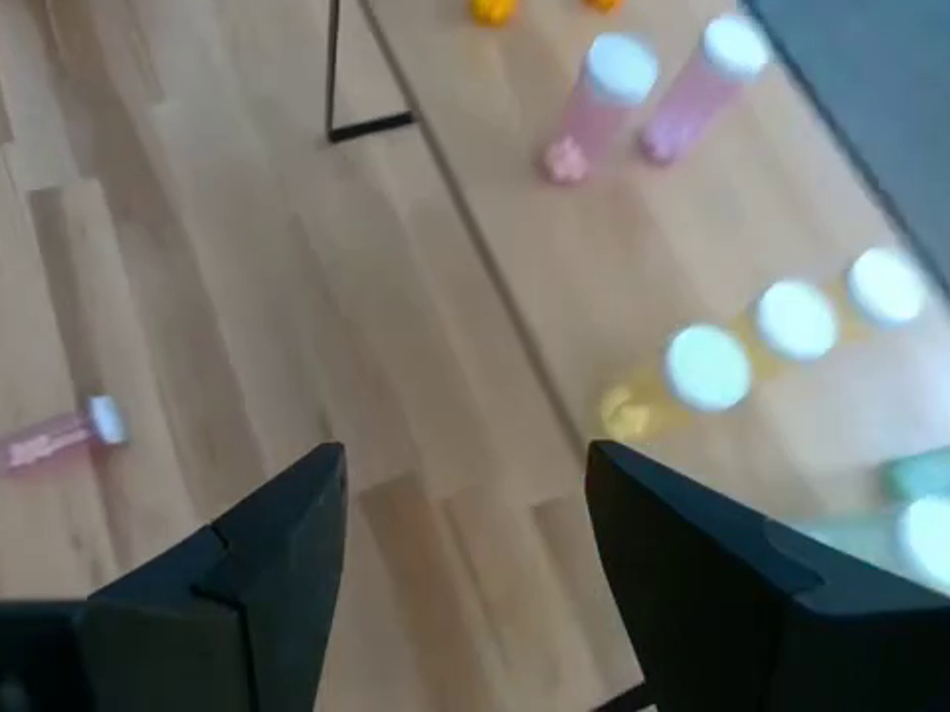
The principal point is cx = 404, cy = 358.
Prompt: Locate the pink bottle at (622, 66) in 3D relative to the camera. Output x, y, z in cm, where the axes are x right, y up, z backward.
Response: (7.5, 10.6, -23.3)

